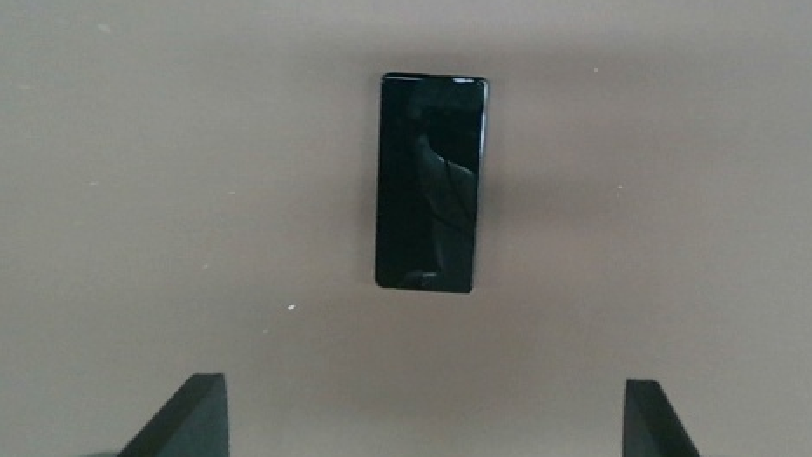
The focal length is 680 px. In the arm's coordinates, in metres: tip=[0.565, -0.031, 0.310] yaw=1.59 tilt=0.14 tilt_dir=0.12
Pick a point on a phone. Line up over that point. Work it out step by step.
Phone: at (433, 182)
Going straight down, the gripper lands at: (449, 125)
Error right in the picture ~ -0.012 m
Error up in the picture ~ -0.040 m
Picture right, in the arm's axes = (cos(yaw), sin(yaw)) = (cos(1.59), sin(1.59)) = (-0.019, 1.000)
Picture up, in the arm's axes = (-sin(yaw), cos(yaw)) = (-1.000, -0.019)
Move = error right * picture right + error up * picture up = -0.012 * (-0.019, 1.000) + (-0.040) * (-1.000, -0.019) = (0.040, -0.011) m
Target = tip + move = (0.565, -0.031) + (0.040, -0.011) = (0.605, -0.042) m
Distance to move = sqrt(0.040**2 + (-0.011)**2) = 0.041 m
Lined up before moving (within 0.02 m)? 0.041 >= 0.02, so no
